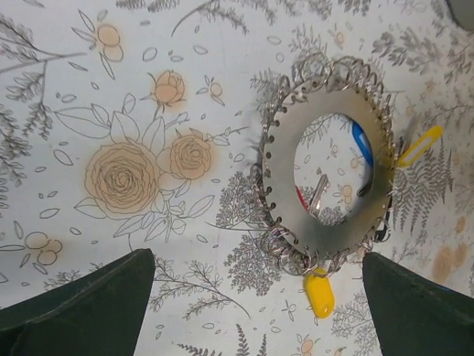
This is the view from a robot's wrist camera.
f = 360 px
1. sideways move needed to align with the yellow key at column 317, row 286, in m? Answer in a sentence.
I need to move sideways to line up with the yellow key at column 317, row 286, and the move is 0.05 meters right.
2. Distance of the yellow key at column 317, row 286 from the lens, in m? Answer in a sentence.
The estimated depth of the yellow key at column 317, row 286 from the camera is 0.29 meters.
